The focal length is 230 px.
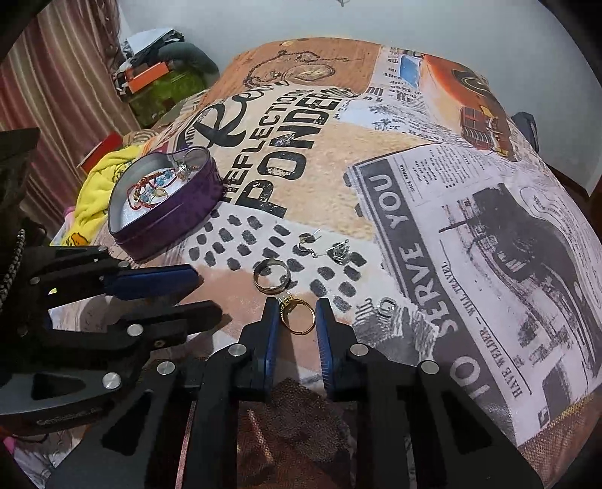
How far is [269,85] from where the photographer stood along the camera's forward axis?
32.8 centimetres

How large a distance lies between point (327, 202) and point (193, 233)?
4.01 inches

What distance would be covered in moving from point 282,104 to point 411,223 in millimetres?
184

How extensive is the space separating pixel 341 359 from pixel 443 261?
10.1 centimetres

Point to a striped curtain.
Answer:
(56, 83)

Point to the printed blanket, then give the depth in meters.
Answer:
(414,158), 0.157 meters

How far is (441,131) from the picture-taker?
0.207 meters

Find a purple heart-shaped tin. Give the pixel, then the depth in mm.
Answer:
[177, 211], 148 mm

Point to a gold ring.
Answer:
(298,313)

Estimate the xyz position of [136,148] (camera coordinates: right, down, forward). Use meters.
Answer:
(-0.396, -0.255, 0.446)

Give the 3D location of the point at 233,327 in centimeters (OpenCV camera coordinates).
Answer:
(-3.4, 4.4, 12.3)

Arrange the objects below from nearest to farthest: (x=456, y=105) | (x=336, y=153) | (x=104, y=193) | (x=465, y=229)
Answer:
(x=465, y=229) → (x=336, y=153) → (x=456, y=105) → (x=104, y=193)

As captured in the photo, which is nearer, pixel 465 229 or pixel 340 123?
pixel 465 229

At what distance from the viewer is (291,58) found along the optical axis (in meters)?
0.480

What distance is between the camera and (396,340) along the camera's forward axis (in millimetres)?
110

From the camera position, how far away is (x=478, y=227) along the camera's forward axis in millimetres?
129

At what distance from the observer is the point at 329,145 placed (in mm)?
177

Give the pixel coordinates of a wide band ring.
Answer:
(271, 275)

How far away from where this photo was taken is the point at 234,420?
0.054m

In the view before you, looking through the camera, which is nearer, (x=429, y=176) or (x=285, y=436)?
(x=285, y=436)

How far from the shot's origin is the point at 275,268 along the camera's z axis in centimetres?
14.4

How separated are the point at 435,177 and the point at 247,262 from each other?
0.153 meters

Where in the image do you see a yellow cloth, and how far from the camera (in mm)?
[98,188], 392 mm
